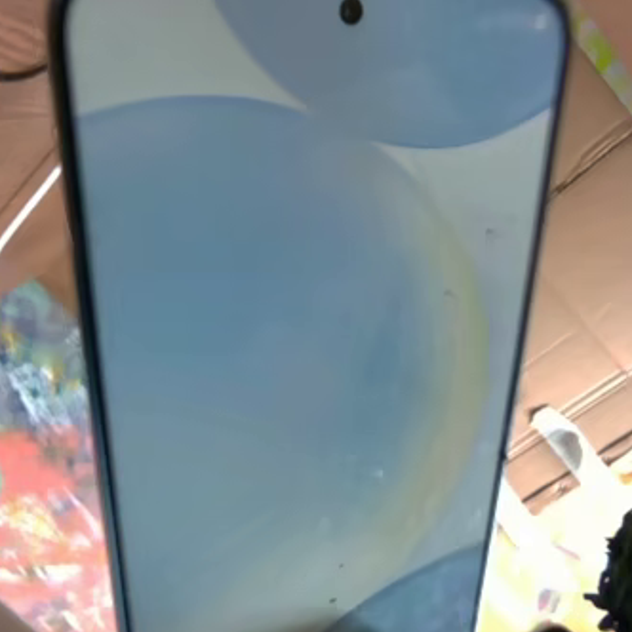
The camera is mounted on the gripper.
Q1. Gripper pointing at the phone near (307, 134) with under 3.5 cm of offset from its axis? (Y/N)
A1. N.

